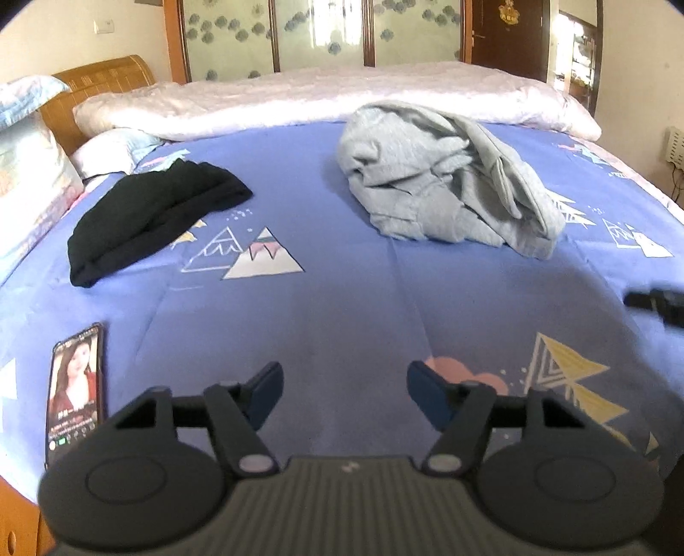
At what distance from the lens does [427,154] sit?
0.325m

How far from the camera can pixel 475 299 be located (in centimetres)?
27.8

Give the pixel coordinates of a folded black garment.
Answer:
(149, 218)

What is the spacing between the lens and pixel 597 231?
369 millimetres

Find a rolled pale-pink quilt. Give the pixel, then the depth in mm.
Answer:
[324, 96], 766 mm

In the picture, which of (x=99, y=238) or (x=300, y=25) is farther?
(x=300, y=25)

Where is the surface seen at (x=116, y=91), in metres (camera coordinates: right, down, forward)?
(-1.140, -0.976, 0.964)

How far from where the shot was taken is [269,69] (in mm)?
1726

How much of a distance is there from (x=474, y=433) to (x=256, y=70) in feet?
7.836

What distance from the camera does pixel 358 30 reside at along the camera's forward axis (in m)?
1.568

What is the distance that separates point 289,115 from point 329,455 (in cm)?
82.5

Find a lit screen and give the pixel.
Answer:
(75, 389)

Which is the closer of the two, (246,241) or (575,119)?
(246,241)

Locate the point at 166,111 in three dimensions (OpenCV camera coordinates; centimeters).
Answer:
(-62.6, -61.5, 80.0)

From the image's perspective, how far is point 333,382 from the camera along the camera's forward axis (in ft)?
0.725

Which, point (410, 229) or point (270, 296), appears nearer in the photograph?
point (270, 296)

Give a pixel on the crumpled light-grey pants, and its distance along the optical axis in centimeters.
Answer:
(444,180), 35.4 centimeters

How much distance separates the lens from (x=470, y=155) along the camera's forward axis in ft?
1.083

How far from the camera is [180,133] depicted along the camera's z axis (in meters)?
0.753

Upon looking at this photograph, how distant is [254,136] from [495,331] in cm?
74.5

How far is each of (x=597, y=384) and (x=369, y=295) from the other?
22.2 cm

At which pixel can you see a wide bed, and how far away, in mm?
[342, 308], 277 mm
